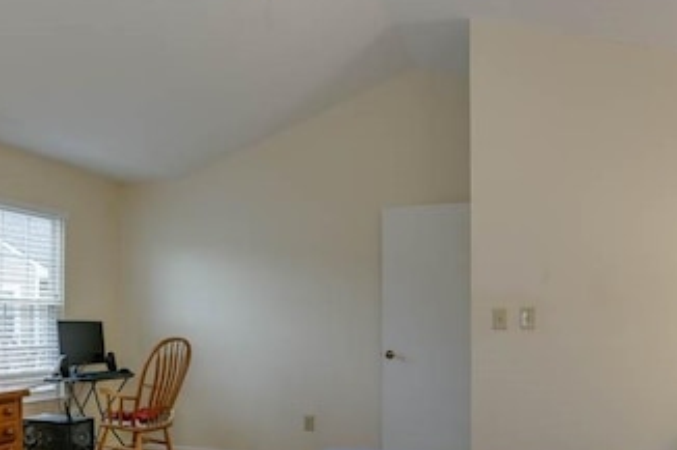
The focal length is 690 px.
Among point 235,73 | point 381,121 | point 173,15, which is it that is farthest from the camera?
point 381,121

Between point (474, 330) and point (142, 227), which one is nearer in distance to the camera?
point (474, 330)

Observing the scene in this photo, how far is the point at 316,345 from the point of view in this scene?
198 inches

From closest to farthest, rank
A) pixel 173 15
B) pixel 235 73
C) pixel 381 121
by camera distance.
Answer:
pixel 173 15
pixel 235 73
pixel 381 121

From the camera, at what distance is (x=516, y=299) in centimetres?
358

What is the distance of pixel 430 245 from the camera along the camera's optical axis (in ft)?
15.8

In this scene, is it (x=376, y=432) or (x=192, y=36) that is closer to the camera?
(x=192, y=36)

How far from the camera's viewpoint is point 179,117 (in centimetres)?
453

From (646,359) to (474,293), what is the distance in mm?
881

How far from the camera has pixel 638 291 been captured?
11.4ft

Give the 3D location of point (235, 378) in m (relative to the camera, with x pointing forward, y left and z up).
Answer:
(5.19, 0.80, -1.19)

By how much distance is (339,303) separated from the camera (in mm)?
5022

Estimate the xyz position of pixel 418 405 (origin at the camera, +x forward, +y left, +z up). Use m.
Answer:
(4.69, -0.55, -1.25)

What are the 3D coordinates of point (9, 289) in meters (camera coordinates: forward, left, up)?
(4.54, 2.25, -0.44)

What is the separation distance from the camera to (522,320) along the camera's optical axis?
3.57 meters

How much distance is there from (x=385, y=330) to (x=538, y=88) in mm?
1947

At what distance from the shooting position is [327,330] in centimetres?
502

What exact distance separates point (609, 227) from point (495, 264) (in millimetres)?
573

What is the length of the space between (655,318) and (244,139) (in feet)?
10.1

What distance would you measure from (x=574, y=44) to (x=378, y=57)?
51.0 inches

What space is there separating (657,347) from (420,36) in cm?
218

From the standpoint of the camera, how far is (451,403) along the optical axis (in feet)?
15.2
